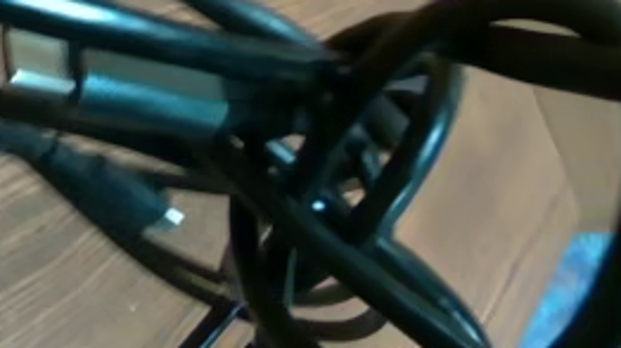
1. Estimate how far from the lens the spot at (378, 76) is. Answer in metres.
about 0.100 m
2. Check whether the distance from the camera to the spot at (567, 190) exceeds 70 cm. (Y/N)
Y
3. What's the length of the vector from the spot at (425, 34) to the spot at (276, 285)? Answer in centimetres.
about 4.1 cm
